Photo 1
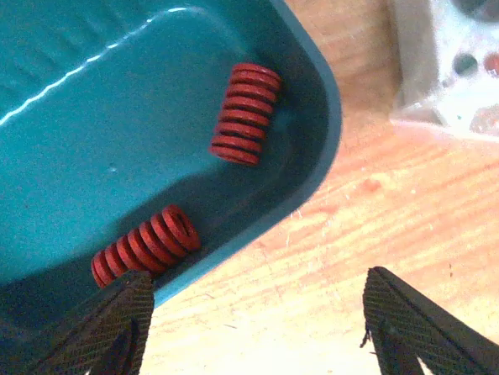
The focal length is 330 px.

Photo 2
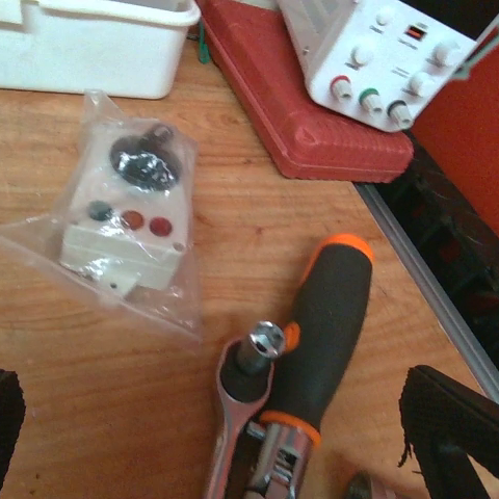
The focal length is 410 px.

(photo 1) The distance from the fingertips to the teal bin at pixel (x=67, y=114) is 17.8 cm.
